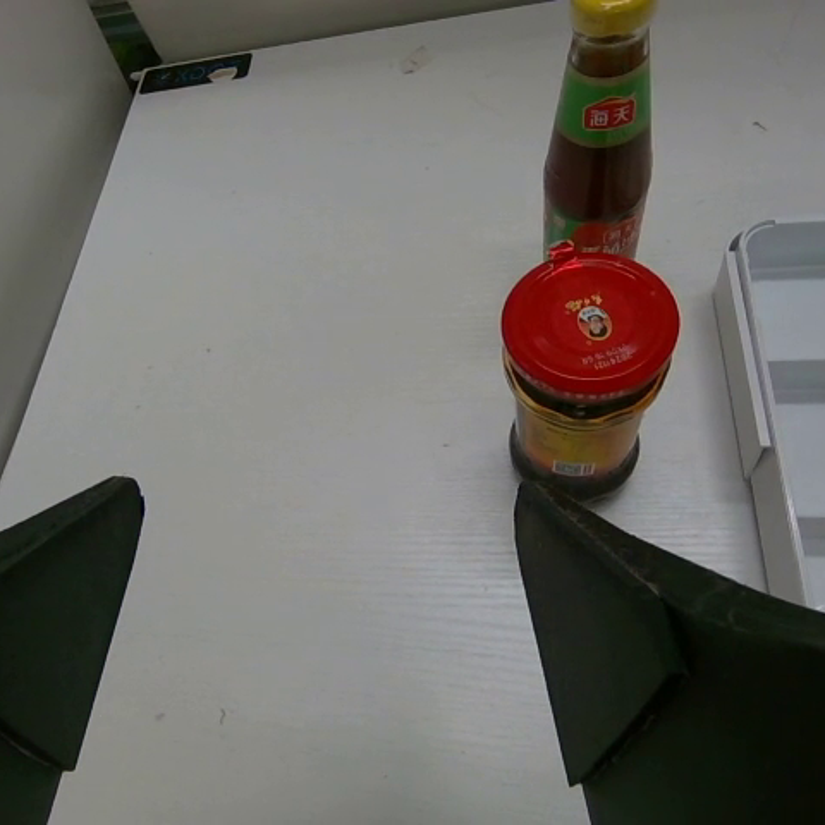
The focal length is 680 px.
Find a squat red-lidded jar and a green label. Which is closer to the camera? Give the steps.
Squat red-lidded jar: pixel (592, 325), depth ≈ 25.7 cm
Green label: pixel (604, 112), depth ≈ 29.5 cm
Comparison: 25.7 < 29.5
Answer: squat red-lidded jar
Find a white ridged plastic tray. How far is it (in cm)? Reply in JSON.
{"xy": [813, 293], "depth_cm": 37.5}
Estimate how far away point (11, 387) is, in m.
0.530
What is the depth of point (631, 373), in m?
0.249
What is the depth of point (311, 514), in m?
0.397
